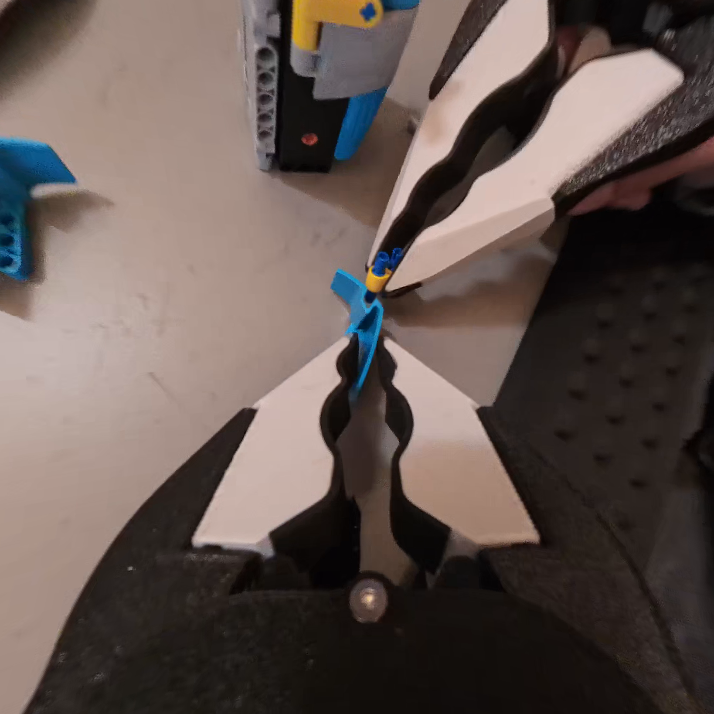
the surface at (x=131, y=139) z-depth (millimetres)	157
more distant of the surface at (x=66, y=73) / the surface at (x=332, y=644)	surface at (x=66, y=73)
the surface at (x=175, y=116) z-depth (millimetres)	164
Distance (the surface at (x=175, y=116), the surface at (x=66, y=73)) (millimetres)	41
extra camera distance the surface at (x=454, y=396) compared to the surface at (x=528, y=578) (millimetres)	43
